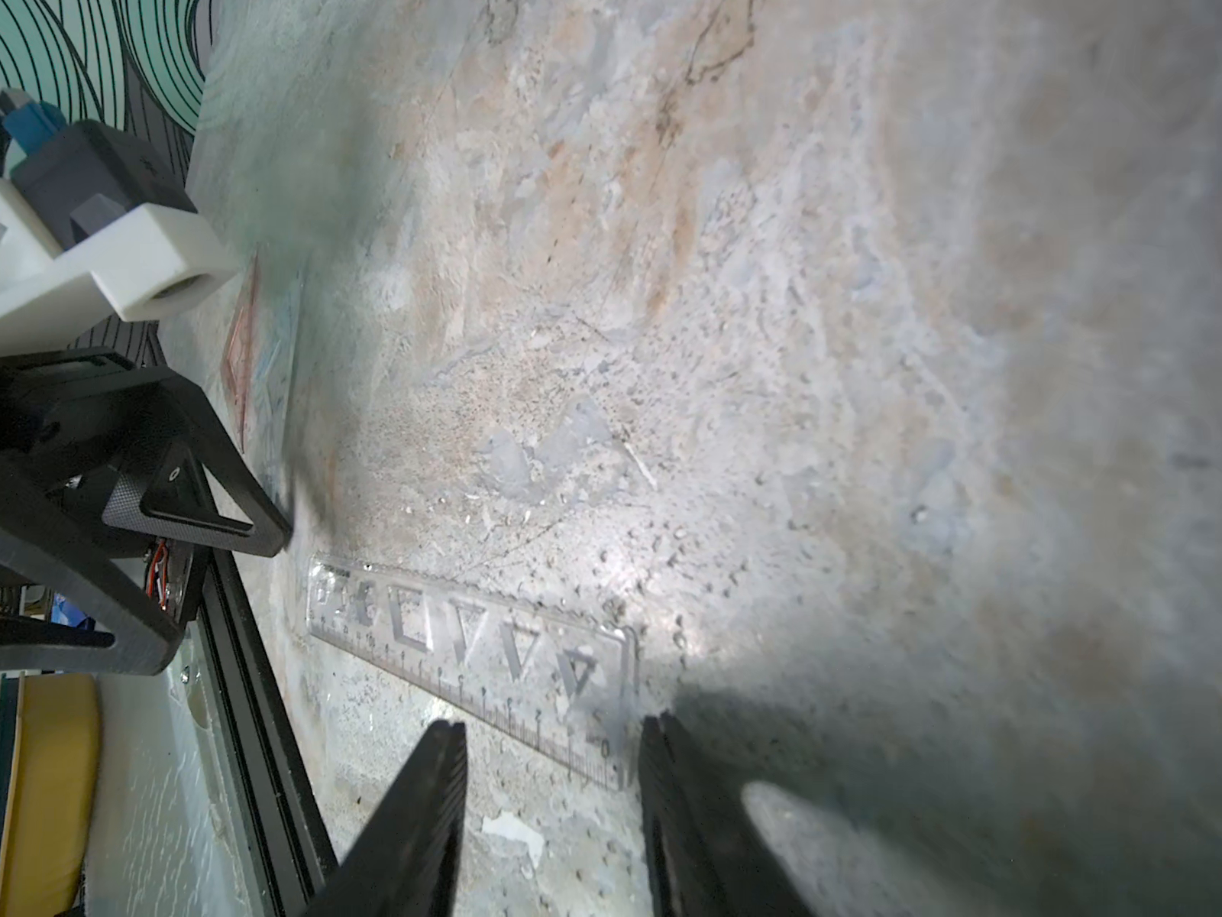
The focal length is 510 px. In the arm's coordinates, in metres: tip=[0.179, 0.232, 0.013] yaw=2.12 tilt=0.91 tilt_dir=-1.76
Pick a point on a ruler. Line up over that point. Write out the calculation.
Ruler: at (538, 673)
Going straight down, the gripper lands at: (596, 722)
Error right in the picture ≈ -0.017 m
Error up in the picture ≈ 0.005 m
Picture right, in the arm's axes = (cos(yaw), sin(yaw)) = (cos(2.12), sin(2.12)) = (-0.522, 0.853)
Picture up, in the arm's axes = (-sin(yaw), cos(yaw)) = (-0.853, -0.522)
Move = error right * picture right + error up * picture up = -0.017 * (-0.522, 0.853) + 0.005 * (-0.853, -0.522) = (0.005, -0.017) m
New position = tip + move = (0.179, 0.232) + (0.005, -0.017) = (0.184, 0.215) m
Length of the move = sqrt(0.005^2 + (-0.017)^2) = 0.018 m
Lined up already (within 0.02 m)? 0.018 < 0.02, so yes
